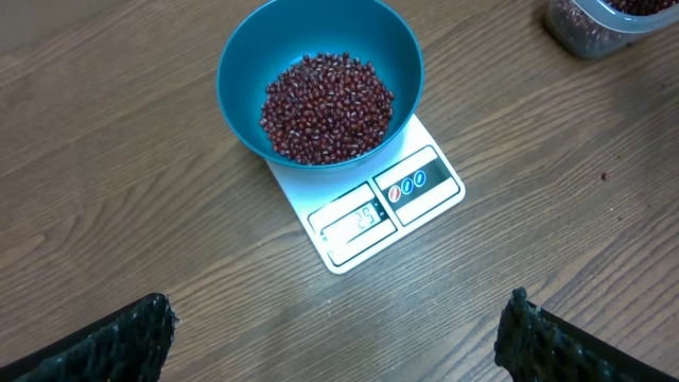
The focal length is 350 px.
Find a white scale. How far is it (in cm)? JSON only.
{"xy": [364, 205], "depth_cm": 32.7}
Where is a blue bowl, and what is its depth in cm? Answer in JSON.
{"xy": [295, 28], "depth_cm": 32.4}
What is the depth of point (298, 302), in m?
0.323
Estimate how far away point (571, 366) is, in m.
0.068
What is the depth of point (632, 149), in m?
0.348
